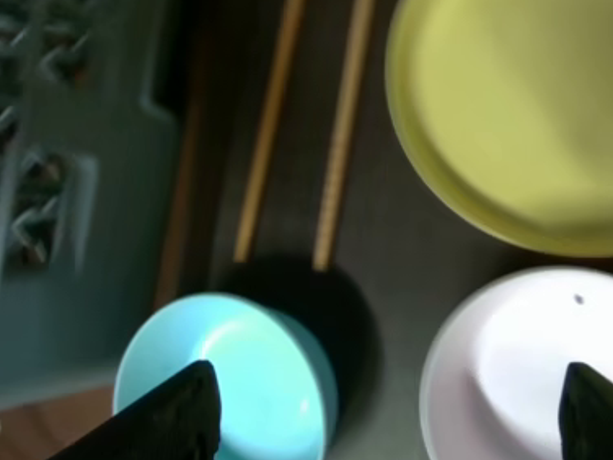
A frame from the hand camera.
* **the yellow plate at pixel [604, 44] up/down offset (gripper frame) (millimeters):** up 39
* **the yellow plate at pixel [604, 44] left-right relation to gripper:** right
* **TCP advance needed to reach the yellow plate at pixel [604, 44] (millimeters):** 200
